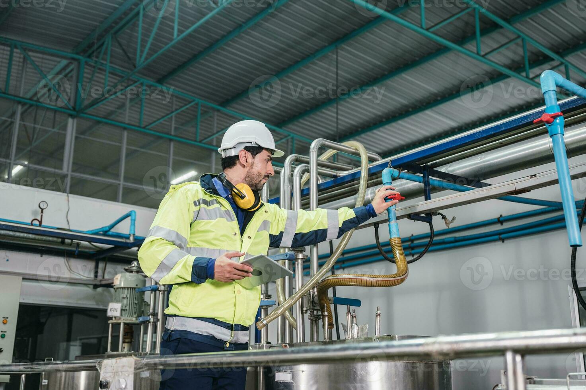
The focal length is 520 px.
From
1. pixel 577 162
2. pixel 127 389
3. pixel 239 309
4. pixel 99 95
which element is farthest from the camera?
pixel 99 95

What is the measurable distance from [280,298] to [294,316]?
0.17 metres

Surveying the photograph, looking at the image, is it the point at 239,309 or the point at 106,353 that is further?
the point at 106,353

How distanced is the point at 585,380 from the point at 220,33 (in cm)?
721

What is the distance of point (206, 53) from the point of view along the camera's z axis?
900 centimetres

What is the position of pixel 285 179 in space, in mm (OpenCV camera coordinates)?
(-61, -130, 4363)

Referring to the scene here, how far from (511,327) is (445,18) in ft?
16.2

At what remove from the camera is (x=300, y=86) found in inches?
391

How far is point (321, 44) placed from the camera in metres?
8.76

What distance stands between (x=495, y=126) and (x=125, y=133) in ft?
27.0

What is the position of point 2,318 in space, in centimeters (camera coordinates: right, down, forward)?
(-349, 148, 621)

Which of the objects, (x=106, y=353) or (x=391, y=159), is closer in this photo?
(x=391, y=159)

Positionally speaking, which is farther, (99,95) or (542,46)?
(99,95)

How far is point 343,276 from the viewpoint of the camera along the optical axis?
3217mm

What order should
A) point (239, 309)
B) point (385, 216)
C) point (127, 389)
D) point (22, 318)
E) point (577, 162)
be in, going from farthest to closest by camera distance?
point (22, 318) → point (577, 162) → point (385, 216) → point (239, 309) → point (127, 389)

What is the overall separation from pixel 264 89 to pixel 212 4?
2753 millimetres

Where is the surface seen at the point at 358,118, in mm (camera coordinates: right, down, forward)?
(1407, -1633, 11047)

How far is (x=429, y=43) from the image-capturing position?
8531 mm

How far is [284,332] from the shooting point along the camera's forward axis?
13.6 feet

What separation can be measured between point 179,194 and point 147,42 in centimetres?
665

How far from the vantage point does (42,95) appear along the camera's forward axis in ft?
33.0

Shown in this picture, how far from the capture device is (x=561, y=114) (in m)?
2.32

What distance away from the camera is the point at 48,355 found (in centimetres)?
774
